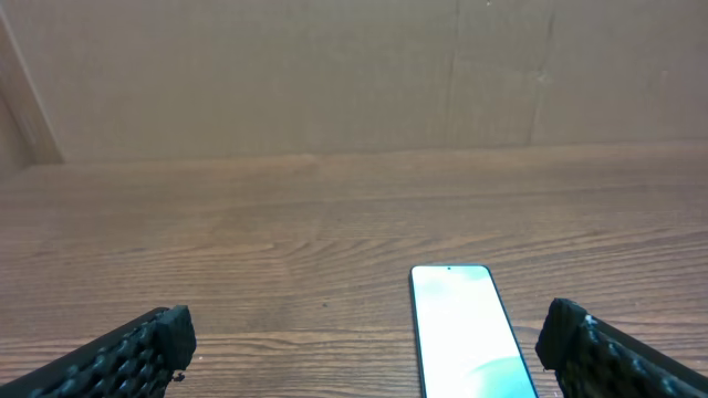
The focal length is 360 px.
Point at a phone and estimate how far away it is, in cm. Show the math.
Location: (470, 358)
Opposite edges: (415, 338), (511, 328)
Size in the image = sqrt((511 - 415)**2 + (338 - 328)**2) = 97 px
True size ~ 7.9 cm
Depth = focal length * true size / size in the image = 360 * 7.9 / 97 = 29.3 cm
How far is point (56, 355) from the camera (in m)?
0.287
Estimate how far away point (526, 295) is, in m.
0.323
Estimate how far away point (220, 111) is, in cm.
59.1
